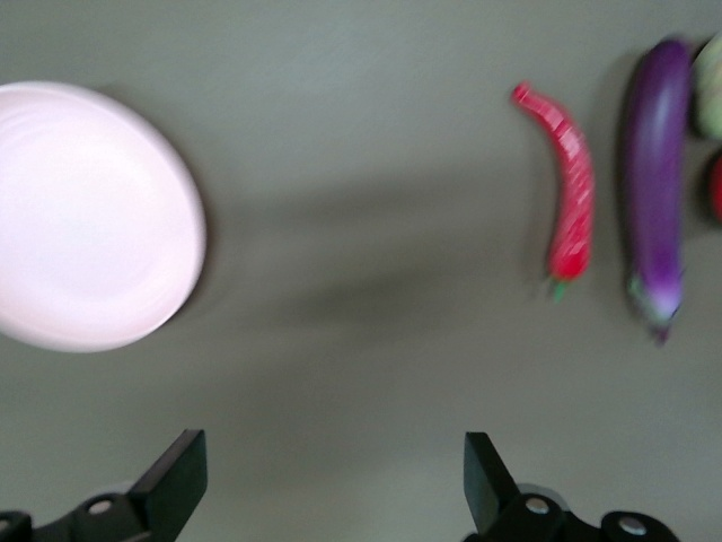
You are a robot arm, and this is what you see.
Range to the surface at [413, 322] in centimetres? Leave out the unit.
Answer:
39.0
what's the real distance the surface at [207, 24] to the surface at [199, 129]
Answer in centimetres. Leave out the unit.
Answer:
7.2
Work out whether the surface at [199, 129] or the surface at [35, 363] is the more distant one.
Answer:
surface at [35, 363]
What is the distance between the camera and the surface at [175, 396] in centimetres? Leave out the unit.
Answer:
39.9
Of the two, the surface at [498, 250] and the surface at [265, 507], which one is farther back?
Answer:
surface at [265, 507]
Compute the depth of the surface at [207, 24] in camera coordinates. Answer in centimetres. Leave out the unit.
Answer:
30.9
